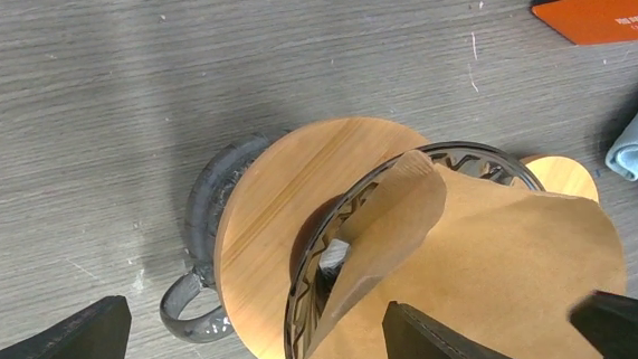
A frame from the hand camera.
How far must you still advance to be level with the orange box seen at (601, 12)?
21.8 centimetres.

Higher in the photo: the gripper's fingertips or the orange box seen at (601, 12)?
The orange box seen at (601, 12).

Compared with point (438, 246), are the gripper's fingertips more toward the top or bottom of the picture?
Bottom.

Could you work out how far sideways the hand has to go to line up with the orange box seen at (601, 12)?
21.1 centimetres right.

